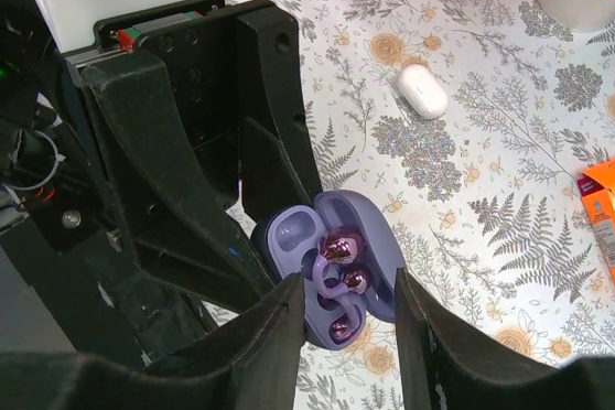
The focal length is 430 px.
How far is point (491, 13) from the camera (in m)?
0.521
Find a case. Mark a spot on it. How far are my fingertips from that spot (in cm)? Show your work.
Where the fingertips would meet: at (349, 282), depth ≈ 14.9 cm
Case: at (288, 238), depth ≈ 16.9 cm
Ahead = object depth - fingertip depth = 16.9 - 14.9 = 2.0 cm
Right of the fingertips ≈ -2.4 cm
Down from the fingertips ≈ -1.4 cm
Straight-line distance = √(ahead² + right² + down²) = √(2.0² + (-2.4)² + (-1.4)²) = 3.4 cm
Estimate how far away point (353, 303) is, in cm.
17.6
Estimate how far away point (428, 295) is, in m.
0.119
